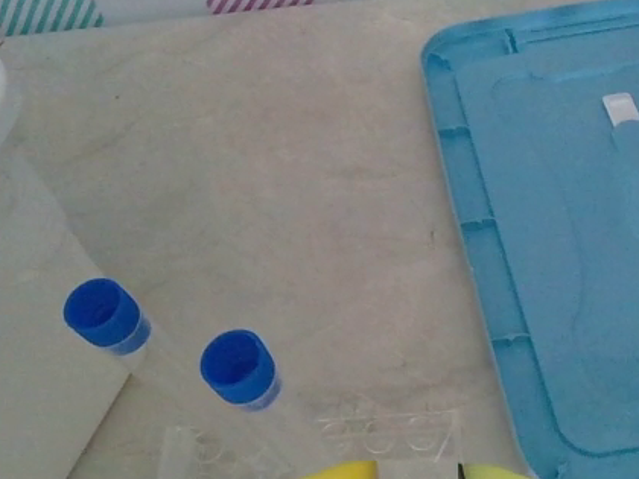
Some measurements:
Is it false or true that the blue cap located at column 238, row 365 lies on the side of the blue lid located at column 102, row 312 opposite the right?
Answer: false
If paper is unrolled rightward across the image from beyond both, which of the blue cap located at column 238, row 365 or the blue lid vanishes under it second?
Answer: the blue cap
